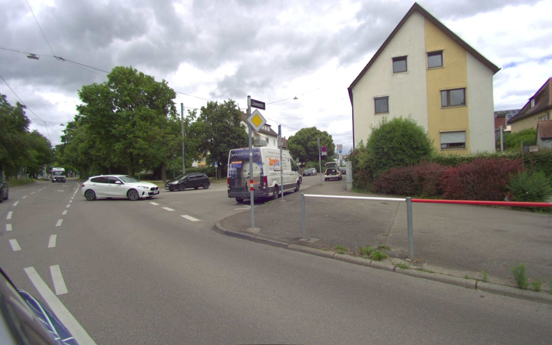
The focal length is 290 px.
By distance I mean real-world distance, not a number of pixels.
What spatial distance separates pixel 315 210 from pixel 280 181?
2.78 m

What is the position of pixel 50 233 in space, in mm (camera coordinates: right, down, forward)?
(-6473, 1762, 8379)

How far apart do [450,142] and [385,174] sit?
30.1ft

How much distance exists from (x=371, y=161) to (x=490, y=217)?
7.64m

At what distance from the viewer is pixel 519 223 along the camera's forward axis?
6759mm

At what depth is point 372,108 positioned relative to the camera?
67.9 ft

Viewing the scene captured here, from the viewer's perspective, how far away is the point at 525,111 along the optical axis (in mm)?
33452

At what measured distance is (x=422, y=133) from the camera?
13.2 metres

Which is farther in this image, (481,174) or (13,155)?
(13,155)

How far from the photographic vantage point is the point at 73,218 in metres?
11.6

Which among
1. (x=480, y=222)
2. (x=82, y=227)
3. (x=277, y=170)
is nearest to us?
(x=480, y=222)

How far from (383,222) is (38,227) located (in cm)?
1084

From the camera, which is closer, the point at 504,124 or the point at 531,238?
the point at 531,238

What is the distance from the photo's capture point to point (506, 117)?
854 inches

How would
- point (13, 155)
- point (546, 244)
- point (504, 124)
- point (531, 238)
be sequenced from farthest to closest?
point (13, 155), point (504, 124), point (531, 238), point (546, 244)

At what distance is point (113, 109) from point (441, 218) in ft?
137

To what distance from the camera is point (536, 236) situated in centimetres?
568

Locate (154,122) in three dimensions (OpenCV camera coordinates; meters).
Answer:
(-14.55, -5.86, 35.52)

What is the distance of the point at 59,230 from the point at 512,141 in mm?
35368

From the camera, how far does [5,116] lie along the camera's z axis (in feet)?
127

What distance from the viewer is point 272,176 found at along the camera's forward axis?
13270mm

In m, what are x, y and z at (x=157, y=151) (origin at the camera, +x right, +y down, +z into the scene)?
(-12.85, -2.24, 32.15)

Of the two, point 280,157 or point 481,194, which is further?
point 280,157
